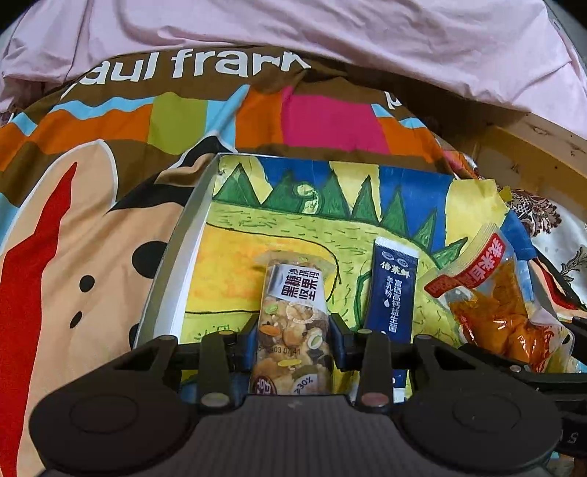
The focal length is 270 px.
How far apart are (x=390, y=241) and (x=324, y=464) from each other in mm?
214

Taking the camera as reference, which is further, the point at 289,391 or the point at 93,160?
the point at 93,160

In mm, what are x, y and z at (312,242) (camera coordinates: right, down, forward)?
(14, -11, 227)

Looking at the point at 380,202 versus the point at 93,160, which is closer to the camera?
the point at 93,160

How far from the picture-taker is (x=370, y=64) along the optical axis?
358mm

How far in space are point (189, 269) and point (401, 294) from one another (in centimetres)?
15.9

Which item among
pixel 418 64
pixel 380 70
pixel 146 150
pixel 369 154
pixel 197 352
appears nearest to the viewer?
pixel 197 352

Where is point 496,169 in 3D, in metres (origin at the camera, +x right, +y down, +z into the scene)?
(0.424, -0.182, 0.438)

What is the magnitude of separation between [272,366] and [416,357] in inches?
2.26

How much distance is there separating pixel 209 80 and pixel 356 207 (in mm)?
237

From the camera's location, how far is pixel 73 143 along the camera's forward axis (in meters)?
0.185

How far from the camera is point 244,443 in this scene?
4.6 centimetres

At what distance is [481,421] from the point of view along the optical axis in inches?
1.66

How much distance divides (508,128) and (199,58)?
58.2 cm

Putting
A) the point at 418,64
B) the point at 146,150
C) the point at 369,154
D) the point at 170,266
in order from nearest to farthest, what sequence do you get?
the point at 170,266 < the point at 146,150 < the point at 369,154 < the point at 418,64

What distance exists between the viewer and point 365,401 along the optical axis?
5.8 centimetres

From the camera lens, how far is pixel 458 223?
25.9cm

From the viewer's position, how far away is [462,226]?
0.257 metres

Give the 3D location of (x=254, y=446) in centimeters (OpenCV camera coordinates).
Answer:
(-0.8, 3.9, 4.5)

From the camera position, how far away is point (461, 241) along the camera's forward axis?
248 millimetres

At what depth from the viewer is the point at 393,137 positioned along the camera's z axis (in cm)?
31.9

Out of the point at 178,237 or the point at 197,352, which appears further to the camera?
the point at 178,237

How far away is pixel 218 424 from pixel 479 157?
2.159 feet
